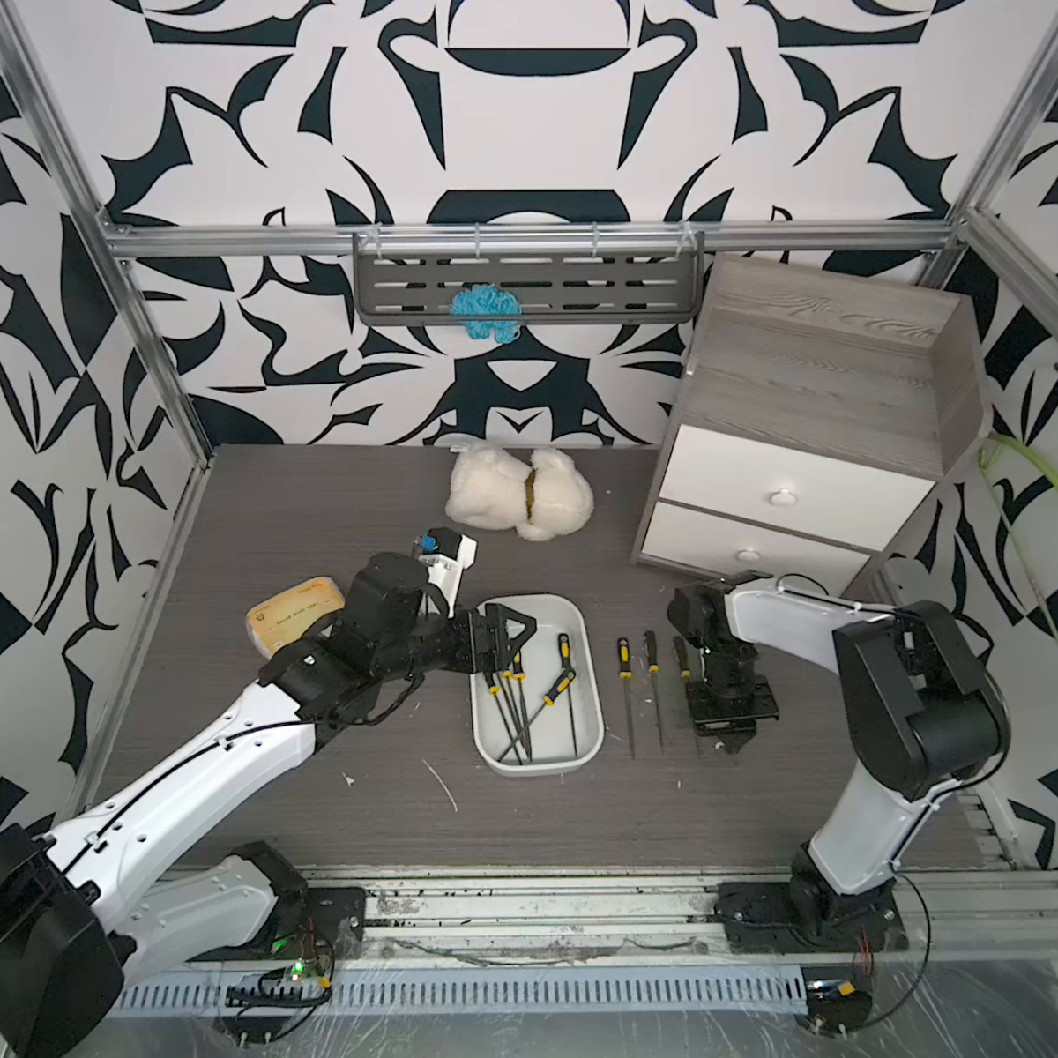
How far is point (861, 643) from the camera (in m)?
0.512
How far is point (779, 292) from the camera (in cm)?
92.7
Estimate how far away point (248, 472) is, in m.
1.197
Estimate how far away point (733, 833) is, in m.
0.824
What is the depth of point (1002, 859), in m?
0.830
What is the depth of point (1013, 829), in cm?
86.7
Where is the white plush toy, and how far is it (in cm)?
(544, 497), 105.0 cm
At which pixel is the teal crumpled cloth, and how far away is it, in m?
(484, 310), 0.925 m
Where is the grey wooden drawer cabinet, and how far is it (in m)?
(815, 420), 0.823 m
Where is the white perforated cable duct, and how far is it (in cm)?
(719, 985), 71.9 cm
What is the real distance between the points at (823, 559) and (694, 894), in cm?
46.0
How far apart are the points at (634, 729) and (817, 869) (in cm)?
28.3
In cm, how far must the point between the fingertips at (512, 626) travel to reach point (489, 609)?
9.0
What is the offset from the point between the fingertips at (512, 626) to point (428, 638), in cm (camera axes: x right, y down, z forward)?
-8.5, -0.6, -11.1
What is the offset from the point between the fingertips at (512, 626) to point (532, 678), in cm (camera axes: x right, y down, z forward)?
3.3, 10.4, 18.7
